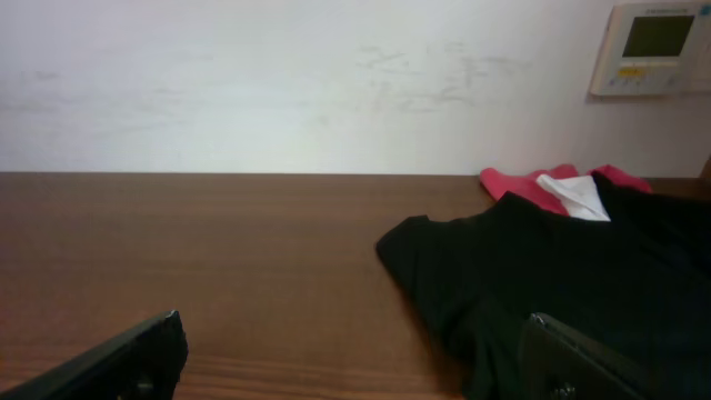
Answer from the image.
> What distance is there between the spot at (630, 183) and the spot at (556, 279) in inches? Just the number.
10.3
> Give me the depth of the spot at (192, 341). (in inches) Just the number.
12.7
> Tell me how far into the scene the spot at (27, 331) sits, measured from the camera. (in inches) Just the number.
13.3
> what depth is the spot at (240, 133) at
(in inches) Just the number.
24.4
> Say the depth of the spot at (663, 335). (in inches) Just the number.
11.2
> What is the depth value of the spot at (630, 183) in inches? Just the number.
20.2
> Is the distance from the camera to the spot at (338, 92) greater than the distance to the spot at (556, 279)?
Yes.
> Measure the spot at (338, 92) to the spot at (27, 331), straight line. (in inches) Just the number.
18.8
